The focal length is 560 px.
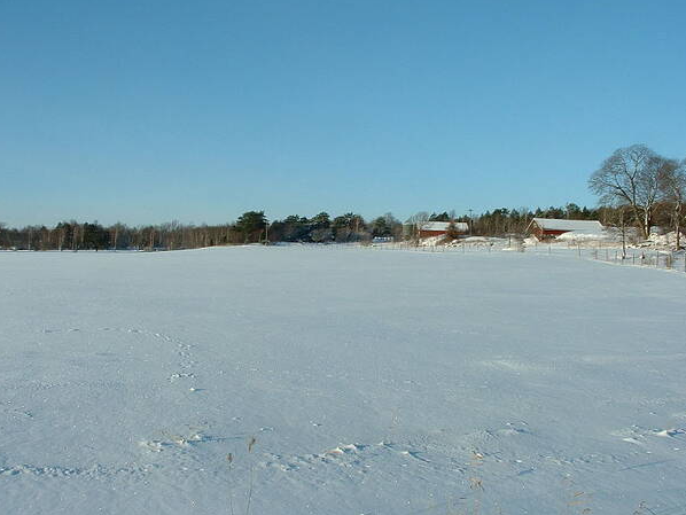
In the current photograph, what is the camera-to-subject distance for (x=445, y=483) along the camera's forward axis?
4.28 metres

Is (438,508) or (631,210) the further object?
(631,210)

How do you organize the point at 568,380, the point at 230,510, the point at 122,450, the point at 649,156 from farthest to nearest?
1. the point at 649,156
2. the point at 568,380
3. the point at 122,450
4. the point at 230,510

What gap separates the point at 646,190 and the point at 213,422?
2263 inches

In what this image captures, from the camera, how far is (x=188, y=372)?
25.2ft

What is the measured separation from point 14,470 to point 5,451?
485 mm

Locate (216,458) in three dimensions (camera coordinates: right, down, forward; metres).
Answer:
(-1.07, 1.69, 4.69)

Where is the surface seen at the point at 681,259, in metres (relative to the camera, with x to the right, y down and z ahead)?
(22.60, 0.16, 37.63)

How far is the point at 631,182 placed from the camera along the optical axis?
179 feet

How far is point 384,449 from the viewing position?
16.4ft

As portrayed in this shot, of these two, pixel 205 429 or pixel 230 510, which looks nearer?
pixel 230 510

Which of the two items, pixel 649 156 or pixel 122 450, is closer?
pixel 122 450

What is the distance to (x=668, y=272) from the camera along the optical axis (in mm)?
29526

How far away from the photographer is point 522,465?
468 centimetres

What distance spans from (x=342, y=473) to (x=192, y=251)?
5024 cm

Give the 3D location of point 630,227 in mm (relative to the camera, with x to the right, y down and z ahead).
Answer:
(30171, -3123, 59215)

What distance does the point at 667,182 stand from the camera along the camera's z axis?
164 ft

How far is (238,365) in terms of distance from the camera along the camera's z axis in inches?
323

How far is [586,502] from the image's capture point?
13.1ft

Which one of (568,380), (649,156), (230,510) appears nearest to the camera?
(230,510)

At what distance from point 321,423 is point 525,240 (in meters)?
62.2

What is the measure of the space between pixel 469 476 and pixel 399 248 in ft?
192

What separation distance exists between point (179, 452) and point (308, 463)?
3.70 ft
